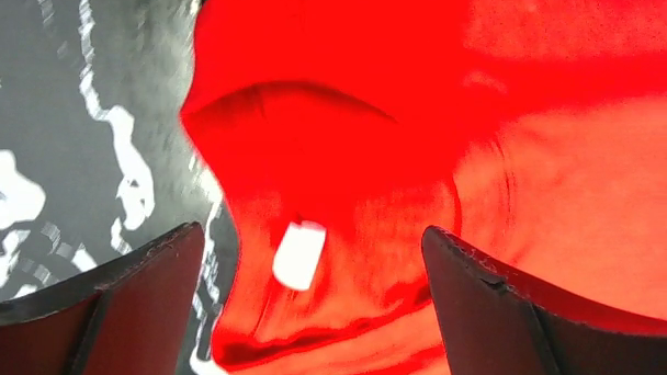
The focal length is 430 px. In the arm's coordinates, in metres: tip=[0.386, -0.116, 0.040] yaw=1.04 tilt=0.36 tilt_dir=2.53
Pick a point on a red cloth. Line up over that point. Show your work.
Red cloth: at (411, 72)
Going straight down, the gripper lands at: (311, 204)
Gap right in the picture ~ 0.035 m
Gap up in the picture ~ 0.052 m
Picture right, in the arm's axes = (cos(yaw), sin(yaw)) = (cos(1.04), sin(1.04)) = (0.506, 0.862)
Picture up, in the arm's axes = (-sin(yaw), cos(yaw)) = (-0.862, 0.506)
Move = gap right * picture right + gap up * picture up = 0.035 * (0.506, 0.862) + 0.052 * (-0.862, 0.506) = (-0.027, 0.056) m
New position = tip + move = (0.386, -0.116) + (-0.027, 0.056) = (0.359, -0.060) m
Length of the move = sqrt((-0.027)**2 + 0.056**2) = 0.062 m
Lined up already (within 0.02 m)? 0.062 >= 0.02, so no
